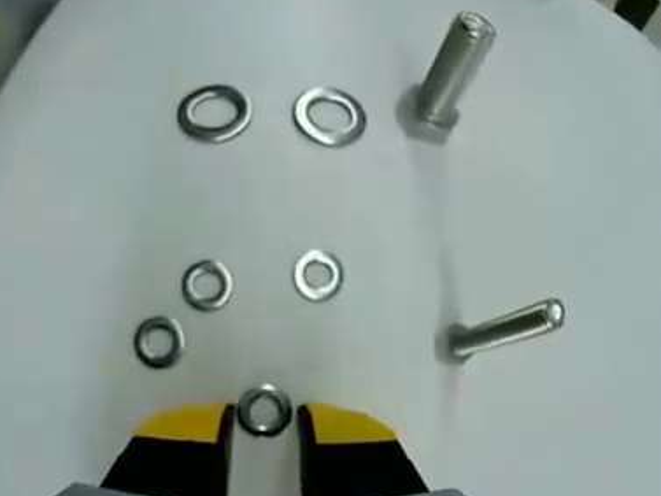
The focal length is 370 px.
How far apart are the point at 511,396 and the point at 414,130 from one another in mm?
133

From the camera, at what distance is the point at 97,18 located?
17.6 centimetres

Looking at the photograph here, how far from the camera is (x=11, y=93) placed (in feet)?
0.473

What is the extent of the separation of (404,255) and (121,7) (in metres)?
0.236

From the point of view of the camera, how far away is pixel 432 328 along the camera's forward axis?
5.65 inches

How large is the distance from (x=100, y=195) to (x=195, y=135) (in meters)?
0.050

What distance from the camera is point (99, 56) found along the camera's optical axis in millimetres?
163

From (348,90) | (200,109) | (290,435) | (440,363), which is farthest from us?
(348,90)

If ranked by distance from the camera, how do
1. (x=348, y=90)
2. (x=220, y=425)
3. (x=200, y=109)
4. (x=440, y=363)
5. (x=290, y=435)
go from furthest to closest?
(x=348, y=90)
(x=200, y=109)
(x=440, y=363)
(x=290, y=435)
(x=220, y=425)

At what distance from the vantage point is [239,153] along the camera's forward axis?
6.08 inches

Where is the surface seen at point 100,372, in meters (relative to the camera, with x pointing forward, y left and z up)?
(0.111, 0.081, -0.047)

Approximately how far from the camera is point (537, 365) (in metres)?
0.148

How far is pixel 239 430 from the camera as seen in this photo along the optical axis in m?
0.116

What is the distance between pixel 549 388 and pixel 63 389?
0.682ft

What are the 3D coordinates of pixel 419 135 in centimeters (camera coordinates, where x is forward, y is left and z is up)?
(17.8, -4.7, 5.5)

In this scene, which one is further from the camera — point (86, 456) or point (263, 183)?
point (263, 183)

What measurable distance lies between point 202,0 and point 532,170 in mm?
228

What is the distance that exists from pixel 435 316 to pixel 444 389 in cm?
3.0

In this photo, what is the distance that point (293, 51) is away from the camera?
185 millimetres

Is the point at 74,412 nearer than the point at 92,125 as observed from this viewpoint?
Yes

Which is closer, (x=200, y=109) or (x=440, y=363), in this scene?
(x=440, y=363)

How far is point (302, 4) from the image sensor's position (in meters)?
0.206

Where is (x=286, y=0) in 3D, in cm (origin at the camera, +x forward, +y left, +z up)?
(20.6, 2.1, 16.3)
